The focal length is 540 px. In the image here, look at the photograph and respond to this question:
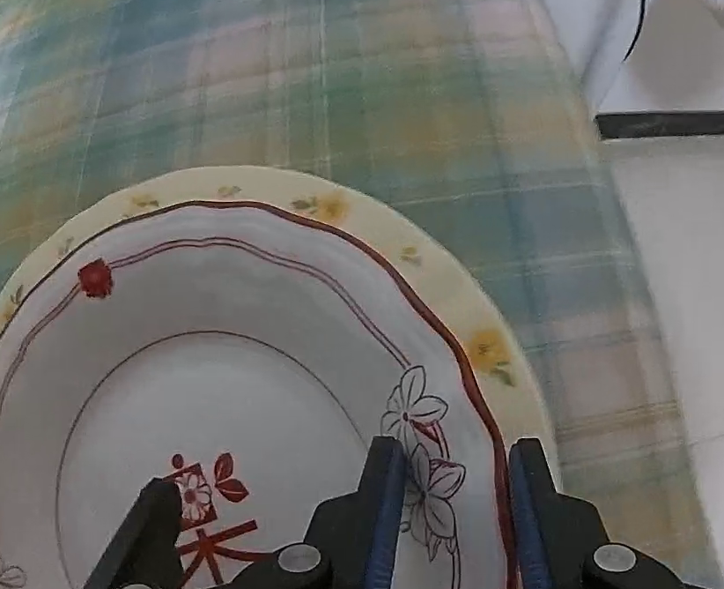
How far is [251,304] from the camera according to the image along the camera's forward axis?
0.505 ft

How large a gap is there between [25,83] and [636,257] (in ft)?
1.127

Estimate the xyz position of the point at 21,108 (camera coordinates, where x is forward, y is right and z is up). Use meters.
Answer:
(0.259, -0.203, 0.107)

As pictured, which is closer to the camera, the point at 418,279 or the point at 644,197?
the point at 418,279

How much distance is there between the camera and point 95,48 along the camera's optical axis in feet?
0.869

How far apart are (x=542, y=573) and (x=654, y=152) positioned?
3.793ft

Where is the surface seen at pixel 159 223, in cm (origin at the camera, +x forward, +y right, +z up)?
(15.5, -6.1, 2.1)

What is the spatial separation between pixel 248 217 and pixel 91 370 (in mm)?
74

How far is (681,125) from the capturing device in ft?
3.197

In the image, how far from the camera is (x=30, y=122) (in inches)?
9.96

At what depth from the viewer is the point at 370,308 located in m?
0.136

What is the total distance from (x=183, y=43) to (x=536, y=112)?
18.2 centimetres

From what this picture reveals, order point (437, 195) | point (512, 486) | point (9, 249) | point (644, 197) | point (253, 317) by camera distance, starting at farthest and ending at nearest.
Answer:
1. point (644, 197)
2. point (9, 249)
3. point (437, 195)
4. point (253, 317)
5. point (512, 486)

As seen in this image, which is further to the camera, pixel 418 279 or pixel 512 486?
pixel 418 279

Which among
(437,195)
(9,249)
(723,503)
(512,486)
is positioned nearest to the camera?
(512,486)

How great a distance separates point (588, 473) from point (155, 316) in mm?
149

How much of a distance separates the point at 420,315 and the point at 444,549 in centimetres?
5.6

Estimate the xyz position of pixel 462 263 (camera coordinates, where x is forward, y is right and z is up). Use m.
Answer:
(0.194, 0.036, 0.011)

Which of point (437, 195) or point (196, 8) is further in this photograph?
point (196, 8)

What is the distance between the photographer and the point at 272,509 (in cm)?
14.6

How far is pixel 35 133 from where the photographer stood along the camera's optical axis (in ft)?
0.816

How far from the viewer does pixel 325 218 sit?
148 mm

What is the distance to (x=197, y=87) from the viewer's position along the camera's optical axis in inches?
9.46
